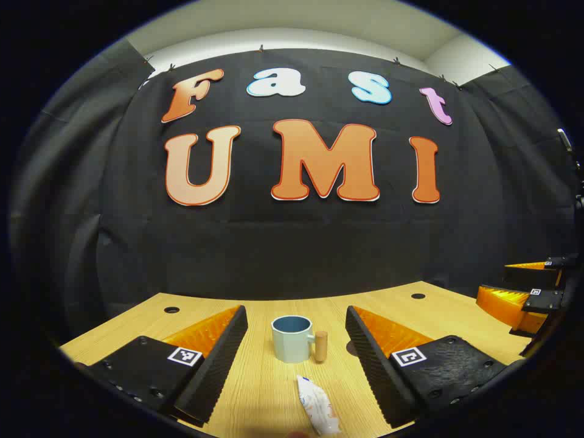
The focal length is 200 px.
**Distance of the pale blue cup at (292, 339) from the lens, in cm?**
29.3 centimeters

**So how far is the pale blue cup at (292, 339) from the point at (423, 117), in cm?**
111.8 centimeters

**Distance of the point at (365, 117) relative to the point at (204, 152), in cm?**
65.3 centimeters

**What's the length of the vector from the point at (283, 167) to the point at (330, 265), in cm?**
41.6 centimeters

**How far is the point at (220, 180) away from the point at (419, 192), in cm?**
76.7 centimeters

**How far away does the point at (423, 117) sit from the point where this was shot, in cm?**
67.2 centimeters

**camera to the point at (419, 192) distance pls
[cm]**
66.4 centimeters

